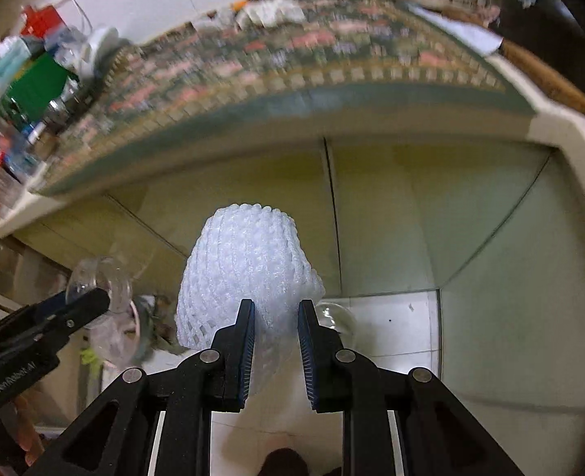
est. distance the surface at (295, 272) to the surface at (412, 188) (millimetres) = 233
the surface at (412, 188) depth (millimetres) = 289
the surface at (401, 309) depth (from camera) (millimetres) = 771
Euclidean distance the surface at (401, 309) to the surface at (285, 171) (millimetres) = 695
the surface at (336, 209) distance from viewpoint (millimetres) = 345
